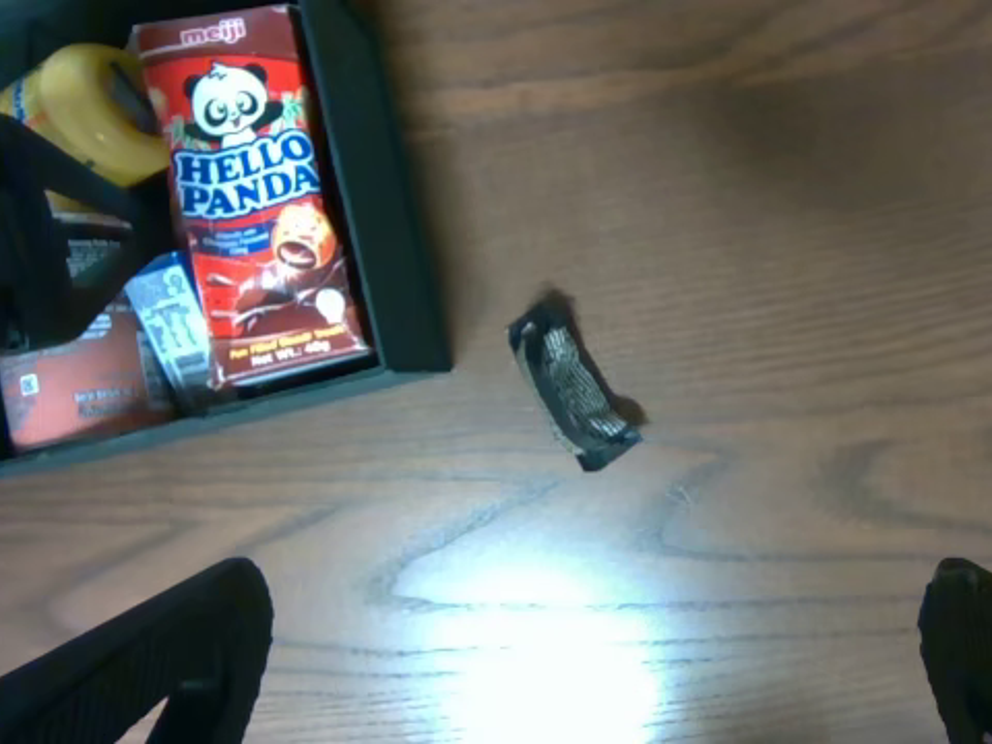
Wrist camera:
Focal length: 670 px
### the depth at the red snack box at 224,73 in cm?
About 25.3 centimeters

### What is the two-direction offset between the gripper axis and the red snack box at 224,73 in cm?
14.2 centimeters left, 6.8 centimeters up

